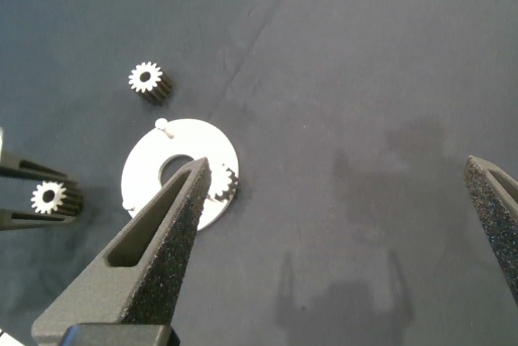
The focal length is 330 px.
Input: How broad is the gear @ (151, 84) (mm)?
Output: 49 millimeters
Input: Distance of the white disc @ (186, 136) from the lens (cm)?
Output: 39 centimeters
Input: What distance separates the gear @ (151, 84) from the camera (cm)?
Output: 40 centimeters
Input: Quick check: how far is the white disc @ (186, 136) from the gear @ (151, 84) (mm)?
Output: 81 millimeters
